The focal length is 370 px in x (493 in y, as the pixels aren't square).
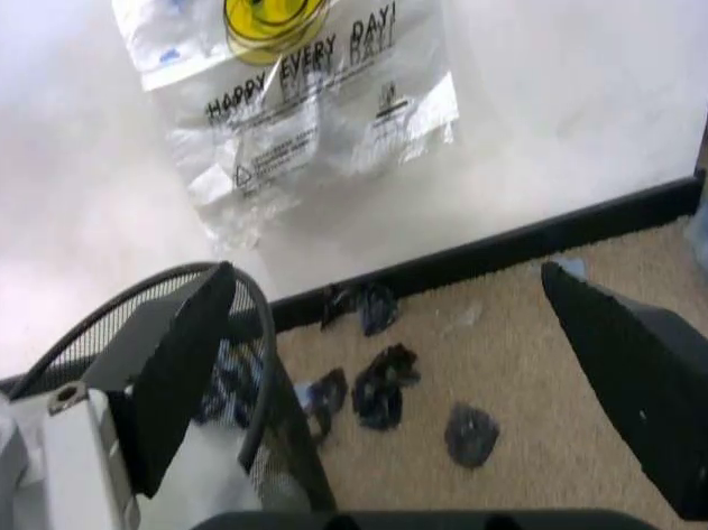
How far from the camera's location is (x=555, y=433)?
16.15 inches

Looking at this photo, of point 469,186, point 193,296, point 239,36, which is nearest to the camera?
point 193,296

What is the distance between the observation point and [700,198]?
0.518 m

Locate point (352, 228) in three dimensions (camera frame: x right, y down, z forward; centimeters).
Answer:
(-0.2, -4.1, 54.3)

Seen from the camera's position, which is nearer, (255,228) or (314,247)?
(255,228)

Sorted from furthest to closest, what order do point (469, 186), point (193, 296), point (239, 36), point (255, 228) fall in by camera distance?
point (469, 186)
point (255, 228)
point (239, 36)
point (193, 296)

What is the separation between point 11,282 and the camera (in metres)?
0.583

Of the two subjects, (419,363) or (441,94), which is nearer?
(441,94)

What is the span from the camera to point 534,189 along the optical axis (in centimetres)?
51.6

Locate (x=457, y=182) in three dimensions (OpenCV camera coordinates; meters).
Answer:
(0.144, -0.087, 0.509)

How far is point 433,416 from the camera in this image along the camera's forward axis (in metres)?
0.466

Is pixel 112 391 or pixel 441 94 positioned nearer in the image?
pixel 112 391

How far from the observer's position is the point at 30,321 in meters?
0.622

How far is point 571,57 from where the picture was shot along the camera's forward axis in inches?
17.15

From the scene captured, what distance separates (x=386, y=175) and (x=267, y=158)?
0.555 ft

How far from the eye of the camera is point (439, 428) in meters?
0.455

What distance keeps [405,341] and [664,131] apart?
15.93 inches

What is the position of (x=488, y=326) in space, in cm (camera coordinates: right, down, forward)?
(19.2, 6.6, 52.0)

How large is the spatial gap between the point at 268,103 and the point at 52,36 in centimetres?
26.6

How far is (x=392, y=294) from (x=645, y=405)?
1.642 ft

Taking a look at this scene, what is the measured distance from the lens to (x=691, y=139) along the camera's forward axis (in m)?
0.489

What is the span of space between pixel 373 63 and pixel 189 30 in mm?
191

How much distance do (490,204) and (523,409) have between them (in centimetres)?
21.6
